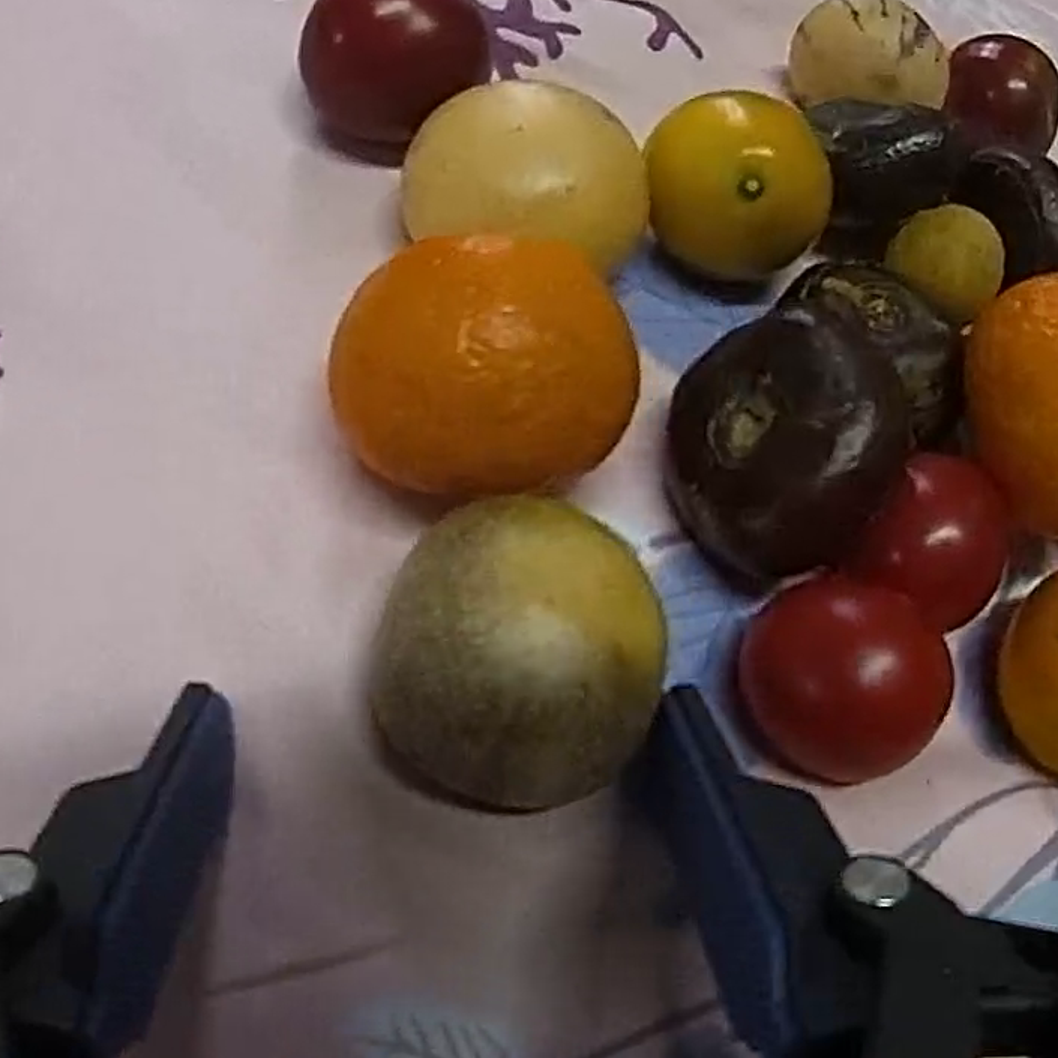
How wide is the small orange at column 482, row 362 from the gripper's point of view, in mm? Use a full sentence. The real-world width of the small orange at column 482, row 362 is close to 44 millimeters.
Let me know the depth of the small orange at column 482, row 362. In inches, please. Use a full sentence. Looking through the camera, the small orange at column 482, row 362 is about 4.7 inches away.
